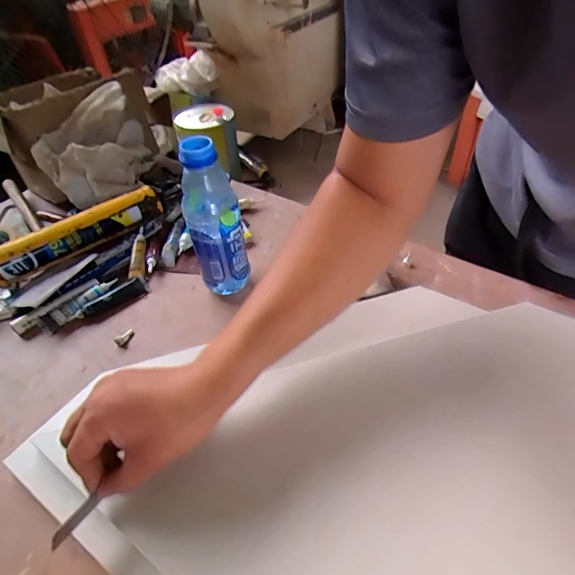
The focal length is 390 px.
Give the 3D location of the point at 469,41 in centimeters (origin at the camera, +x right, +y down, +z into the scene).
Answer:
(11.0, -14.9, 23.7)

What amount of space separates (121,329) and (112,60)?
4.763 ft

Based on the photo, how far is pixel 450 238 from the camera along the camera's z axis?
62.3cm

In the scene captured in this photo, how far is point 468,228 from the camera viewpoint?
58.7cm

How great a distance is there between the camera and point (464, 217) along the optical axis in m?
0.581

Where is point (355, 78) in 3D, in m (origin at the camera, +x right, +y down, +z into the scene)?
(0.051, -0.158, 0.296)

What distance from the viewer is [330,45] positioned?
1984 mm

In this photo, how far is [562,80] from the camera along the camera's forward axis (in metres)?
0.215

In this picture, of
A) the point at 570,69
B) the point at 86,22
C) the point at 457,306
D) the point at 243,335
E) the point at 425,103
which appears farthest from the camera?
the point at 86,22

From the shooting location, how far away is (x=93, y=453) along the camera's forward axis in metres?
0.294

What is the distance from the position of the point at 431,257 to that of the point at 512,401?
0.227 metres

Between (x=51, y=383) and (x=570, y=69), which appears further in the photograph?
(x=51, y=383)

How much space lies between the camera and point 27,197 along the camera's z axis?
2.278 ft

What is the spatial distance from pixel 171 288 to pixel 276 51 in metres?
1.535

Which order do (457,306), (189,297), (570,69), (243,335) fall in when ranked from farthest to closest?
(189,297) → (457,306) → (243,335) → (570,69)

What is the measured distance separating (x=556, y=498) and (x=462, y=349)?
157mm

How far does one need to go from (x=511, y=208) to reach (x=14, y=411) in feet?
2.084

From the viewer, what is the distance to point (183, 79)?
5.520 feet

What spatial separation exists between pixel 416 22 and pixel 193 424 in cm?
31.9

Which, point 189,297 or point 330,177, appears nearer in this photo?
point 330,177

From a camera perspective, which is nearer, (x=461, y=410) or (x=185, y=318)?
(x=461, y=410)

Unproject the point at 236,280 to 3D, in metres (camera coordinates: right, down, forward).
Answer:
(-0.067, -0.009, 0.510)

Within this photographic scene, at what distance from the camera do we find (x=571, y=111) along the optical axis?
0.227m
